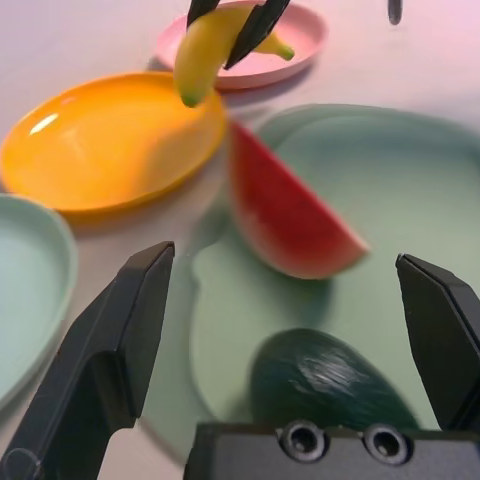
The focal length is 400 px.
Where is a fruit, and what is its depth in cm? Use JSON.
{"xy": [307, 375], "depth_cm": 15.3}
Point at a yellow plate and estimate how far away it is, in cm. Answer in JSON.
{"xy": [116, 140], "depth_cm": 36.7}
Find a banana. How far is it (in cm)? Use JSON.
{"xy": [207, 44], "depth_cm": 28.9}
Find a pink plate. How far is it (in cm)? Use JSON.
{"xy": [300, 27], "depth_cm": 47.4}
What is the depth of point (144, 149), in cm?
35.5
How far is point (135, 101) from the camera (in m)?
0.398
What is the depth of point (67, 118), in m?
0.382
